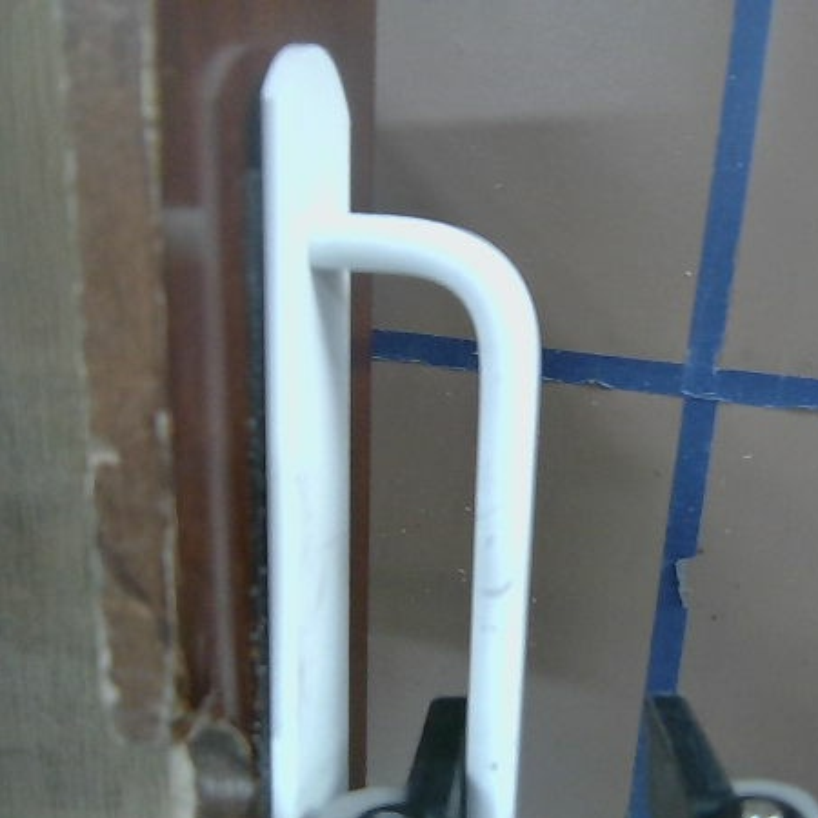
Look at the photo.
(1) The white handle, relative to the gripper: left side or right side? Tell me briefly.
Solution: Confirmed: left.
(2) Estimate depth: the white handle. Answer in a sentence.
Solution: Its depth is about 12.2 centimetres.
(3) Up or down in the image to point at the white handle? Answer in a sentence.
Solution: Shift up.
